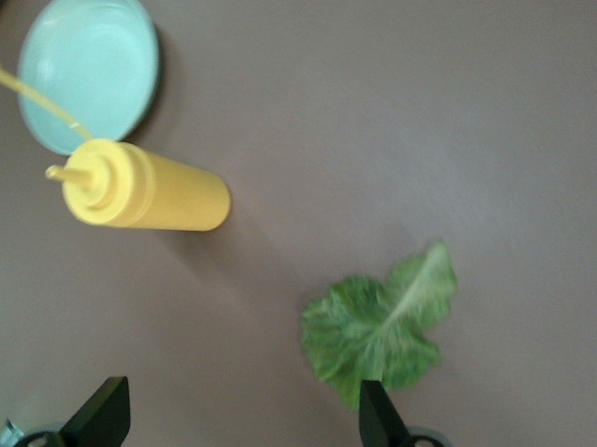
Shifting the gripper to the camera's left: is that moving closer to the lettuce leaf?
Answer:
No
Which is nearer to bumping into the top border of the picture: the yellow bottle near (119,185) or the lettuce leaf?
Answer:
The yellow bottle
Should a stitched panorama frame go on the left or right edge to reveal more space on the side of the gripper opposite the lettuce leaf?
Answer:
Left
In pixel coordinates with the origin at the top-left and y increasing downward, which has the smaller y value: the lettuce leaf or the yellow bottle near (119,185)?
Answer:
The yellow bottle
